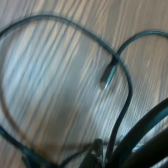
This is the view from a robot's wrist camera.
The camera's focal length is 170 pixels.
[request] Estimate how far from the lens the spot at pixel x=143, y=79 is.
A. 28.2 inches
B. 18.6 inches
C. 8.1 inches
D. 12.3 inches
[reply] C. 8.1 inches
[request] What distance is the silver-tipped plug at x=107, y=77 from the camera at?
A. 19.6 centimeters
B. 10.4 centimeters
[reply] A. 19.6 centimeters
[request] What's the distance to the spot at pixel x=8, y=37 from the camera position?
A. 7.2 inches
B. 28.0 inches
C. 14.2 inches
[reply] A. 7.2 inches
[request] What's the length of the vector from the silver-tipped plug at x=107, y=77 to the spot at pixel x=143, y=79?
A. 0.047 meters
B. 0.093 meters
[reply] A. 0.047 meters
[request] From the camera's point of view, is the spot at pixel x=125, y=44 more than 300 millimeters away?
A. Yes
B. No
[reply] B. No
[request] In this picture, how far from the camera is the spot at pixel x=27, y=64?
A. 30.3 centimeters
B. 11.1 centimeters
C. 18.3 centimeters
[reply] C. 18.3 centimeters
